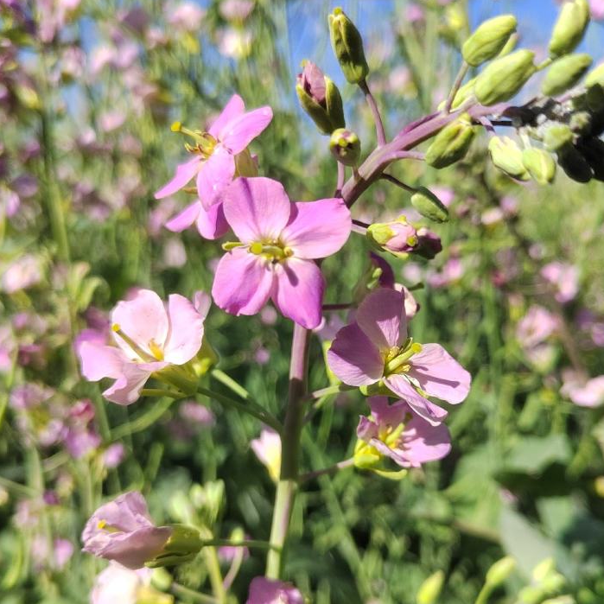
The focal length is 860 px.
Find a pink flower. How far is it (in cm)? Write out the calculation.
Location: (276, 251)
Endpoints: (255, 314), (284, 190)
Span in pixels = √((284 - 255)² + (314 - 190)²) = 127 px
Actual span ≈ 1.6 cm
Depth = focal length · actual span / span in pixels = 860 · 1.6 / 127 = 10.8 cm
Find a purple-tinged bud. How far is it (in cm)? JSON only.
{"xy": [320, 98], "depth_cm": 11.1}
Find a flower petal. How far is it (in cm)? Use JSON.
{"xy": [300, 291], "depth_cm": 10.7}
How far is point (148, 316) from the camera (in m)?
0.119
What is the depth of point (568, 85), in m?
0.106
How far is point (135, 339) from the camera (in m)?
0.120
